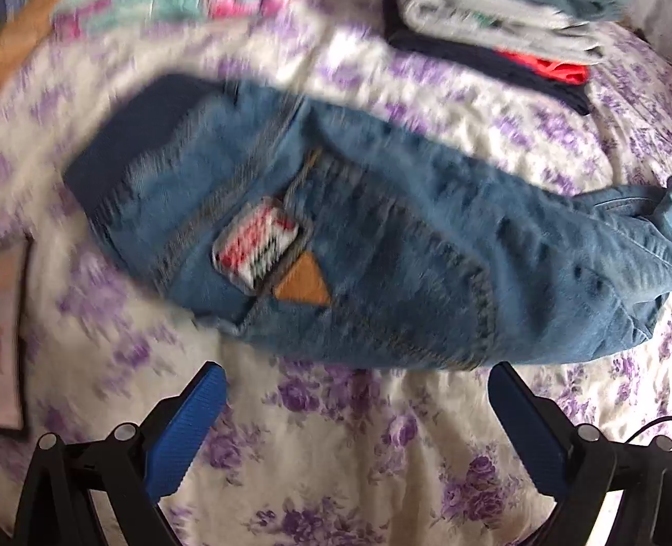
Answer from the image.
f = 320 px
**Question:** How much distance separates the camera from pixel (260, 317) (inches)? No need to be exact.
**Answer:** 5 inches from the camera.

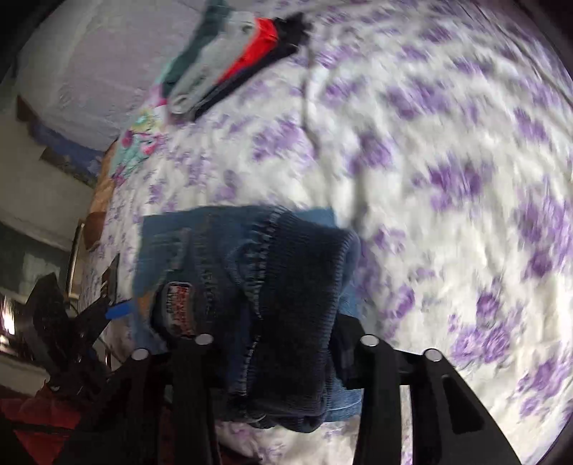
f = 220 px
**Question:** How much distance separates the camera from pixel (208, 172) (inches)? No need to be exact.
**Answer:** 11 inches from the camera.

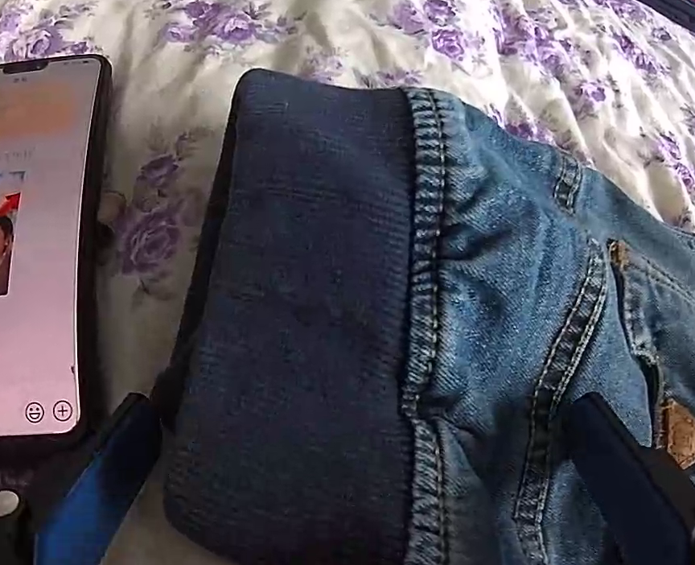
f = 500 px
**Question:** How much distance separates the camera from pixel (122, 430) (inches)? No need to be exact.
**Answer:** 4 inches from the camera.

